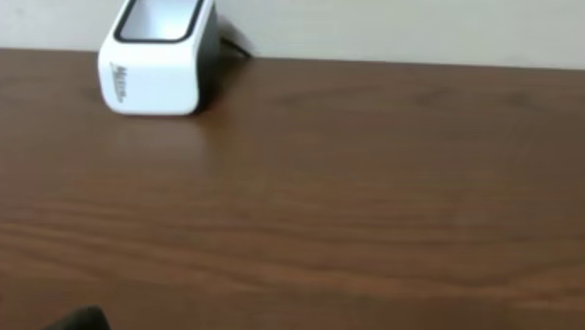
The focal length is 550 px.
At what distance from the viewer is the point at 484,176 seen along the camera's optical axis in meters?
0.411

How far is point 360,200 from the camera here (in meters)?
0.400

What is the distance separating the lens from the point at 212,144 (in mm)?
479

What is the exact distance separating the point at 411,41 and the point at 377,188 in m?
0.222

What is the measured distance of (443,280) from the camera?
32.8 cm

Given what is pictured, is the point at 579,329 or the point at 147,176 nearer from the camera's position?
the point at 579,329

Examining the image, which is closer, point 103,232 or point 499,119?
point 103,232

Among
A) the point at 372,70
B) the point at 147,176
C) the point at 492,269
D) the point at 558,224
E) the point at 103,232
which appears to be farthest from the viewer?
the point at 372,70

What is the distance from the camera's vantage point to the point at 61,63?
2.118ft

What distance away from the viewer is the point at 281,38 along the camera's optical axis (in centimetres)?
59.4

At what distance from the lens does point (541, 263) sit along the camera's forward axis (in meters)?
0.330

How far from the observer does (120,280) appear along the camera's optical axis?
1.163ft

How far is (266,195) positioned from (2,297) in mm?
171

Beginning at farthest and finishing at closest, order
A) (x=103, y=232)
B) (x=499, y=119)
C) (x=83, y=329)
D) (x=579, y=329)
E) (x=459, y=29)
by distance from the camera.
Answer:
(x=459, y=29), (x=499, y=119), (x=103, y=232), (x=579, y=329), (x=83, y=329)

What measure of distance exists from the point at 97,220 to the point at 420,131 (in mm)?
264

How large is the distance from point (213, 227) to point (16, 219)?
0.139 m

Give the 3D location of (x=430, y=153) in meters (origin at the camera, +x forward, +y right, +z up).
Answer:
(0.444, 0.115, 0.010)

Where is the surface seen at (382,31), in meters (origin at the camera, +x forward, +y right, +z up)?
(0.564, 0.095, 0.140)

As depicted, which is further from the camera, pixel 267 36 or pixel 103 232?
pixel 267 36

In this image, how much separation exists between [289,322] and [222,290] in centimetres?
4.9

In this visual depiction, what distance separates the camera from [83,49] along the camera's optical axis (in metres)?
0.659

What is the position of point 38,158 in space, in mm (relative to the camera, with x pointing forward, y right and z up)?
(482, -203, 6)

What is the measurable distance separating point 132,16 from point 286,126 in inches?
6.80
